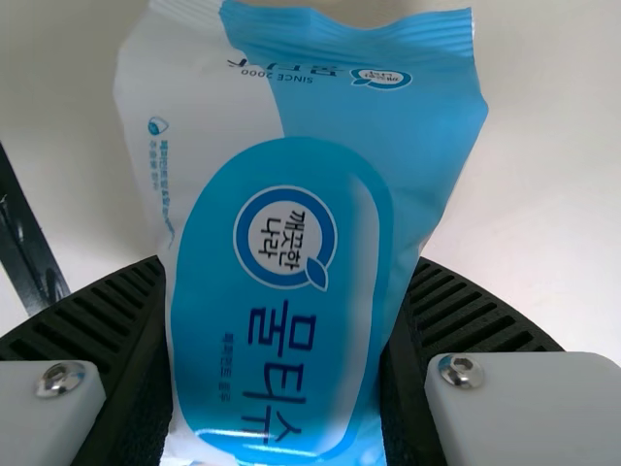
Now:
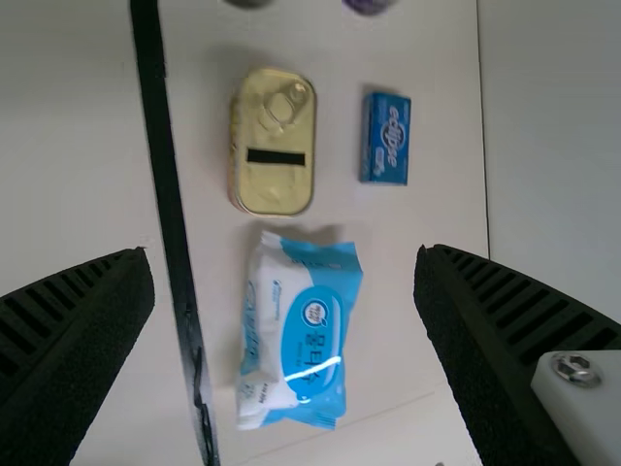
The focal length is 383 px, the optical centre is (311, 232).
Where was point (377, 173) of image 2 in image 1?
out of view
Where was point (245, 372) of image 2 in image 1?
hidden
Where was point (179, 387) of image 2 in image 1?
hidden
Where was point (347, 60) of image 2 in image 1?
out of view
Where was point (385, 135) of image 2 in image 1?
out of view
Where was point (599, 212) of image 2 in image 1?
out of view
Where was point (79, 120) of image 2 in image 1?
out of view
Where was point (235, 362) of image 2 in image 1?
hidden
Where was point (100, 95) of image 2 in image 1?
out of view
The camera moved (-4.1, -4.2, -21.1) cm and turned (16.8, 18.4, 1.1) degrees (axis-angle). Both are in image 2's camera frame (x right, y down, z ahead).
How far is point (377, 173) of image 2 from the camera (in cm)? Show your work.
Same point in image 1: out of view, so can't triangulate
Estimated depth: about 32.4 cm
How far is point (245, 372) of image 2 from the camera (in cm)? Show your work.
Same point in image 1: hidden, so can't triangulate
Estimated depth: about 29.0 cm
